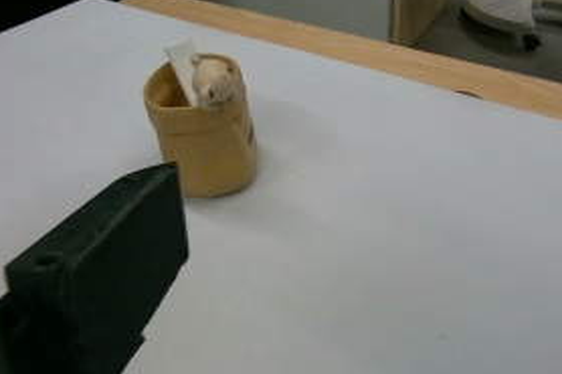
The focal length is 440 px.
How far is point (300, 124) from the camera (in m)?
0.389
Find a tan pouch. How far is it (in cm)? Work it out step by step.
Position in the image: (207, 140)
Edges: (158, 137), (249, 116)
Size in the image = √((249 − 158)² + (137 − 116)²) = 93 px
Physical size ≈ 6.1 cm
Distance from the camera = focal length × physical size / size in the image = 440 × 6.1 / 93 = 28.9 cm
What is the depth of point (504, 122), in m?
0.382
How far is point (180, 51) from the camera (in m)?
0.292
